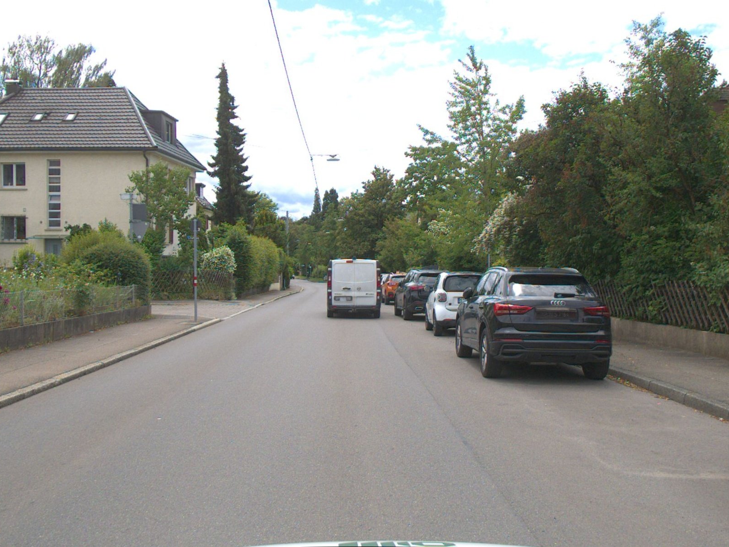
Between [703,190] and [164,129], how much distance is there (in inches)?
1307

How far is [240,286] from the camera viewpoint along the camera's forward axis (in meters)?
42.0

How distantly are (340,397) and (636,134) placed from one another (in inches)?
311

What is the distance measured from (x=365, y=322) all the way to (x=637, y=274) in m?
8.92

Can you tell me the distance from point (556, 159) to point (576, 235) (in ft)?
6.11

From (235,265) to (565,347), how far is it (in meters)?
30.1

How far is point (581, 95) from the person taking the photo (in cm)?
1648

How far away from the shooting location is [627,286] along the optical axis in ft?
49.8

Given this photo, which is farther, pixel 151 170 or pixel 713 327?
pixel 151 170

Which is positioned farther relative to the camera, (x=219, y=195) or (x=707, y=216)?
(x=219, y=195)

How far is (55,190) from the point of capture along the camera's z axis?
38.9 meters

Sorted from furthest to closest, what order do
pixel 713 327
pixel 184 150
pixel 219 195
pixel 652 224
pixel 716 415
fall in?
pixel 219 195 > pixel 184 150 > pixel 652 224 > pixel 713 327 > pixel 716 415

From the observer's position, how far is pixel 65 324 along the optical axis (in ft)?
50.9

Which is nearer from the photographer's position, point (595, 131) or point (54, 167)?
point (595, 131)

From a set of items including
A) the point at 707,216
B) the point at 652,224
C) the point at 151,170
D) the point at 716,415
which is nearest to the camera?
the point at 716,415

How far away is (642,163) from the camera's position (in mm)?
14199

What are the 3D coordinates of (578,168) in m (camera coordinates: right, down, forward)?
(4.49, -2.09, 15.47)

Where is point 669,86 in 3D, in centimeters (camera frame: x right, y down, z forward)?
(547, -320, 1324)

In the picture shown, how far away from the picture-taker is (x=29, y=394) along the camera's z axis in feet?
29.8

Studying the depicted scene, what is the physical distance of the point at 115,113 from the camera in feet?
134

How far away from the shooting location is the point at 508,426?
23.9 ft

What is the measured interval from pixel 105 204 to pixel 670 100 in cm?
3194

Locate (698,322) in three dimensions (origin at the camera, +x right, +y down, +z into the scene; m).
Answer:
(5.83, 0.82, 12.89)
